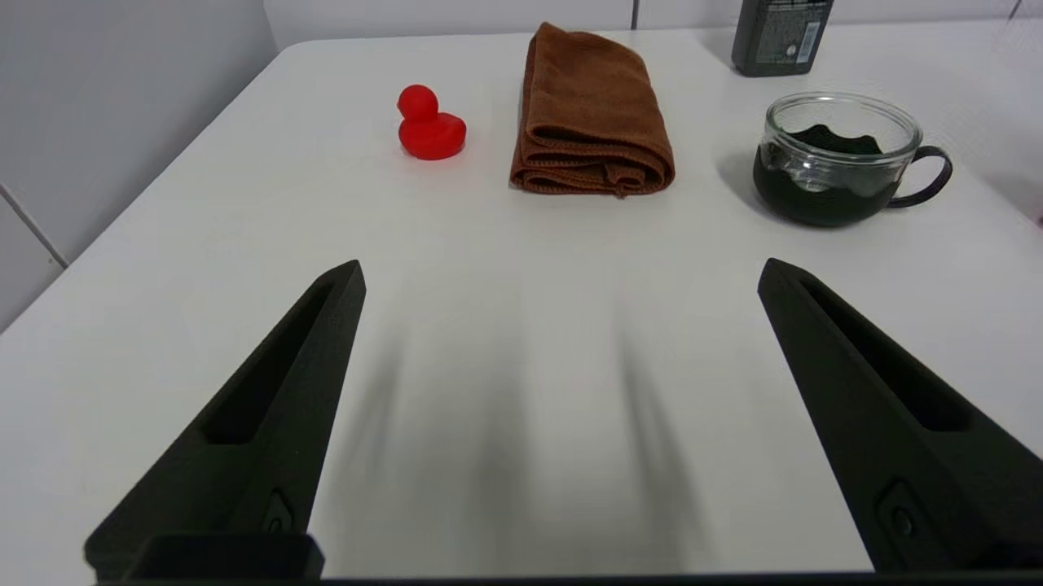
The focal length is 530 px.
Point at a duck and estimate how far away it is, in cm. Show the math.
Pixel: (431, 124)
Edge pixels: (397, 100), (454, 155)
Apparent size = √((454 − 397)² + (155 − 100)²) = 79 px
Actual size ≈ 5.1 cm
Distance = focal length × actual size ÷ apparent size = 530 × 5.1 ÷ 79 = 34.2 cm
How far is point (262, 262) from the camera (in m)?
0.286
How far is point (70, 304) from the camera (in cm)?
26.5
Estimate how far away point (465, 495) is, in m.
0.186
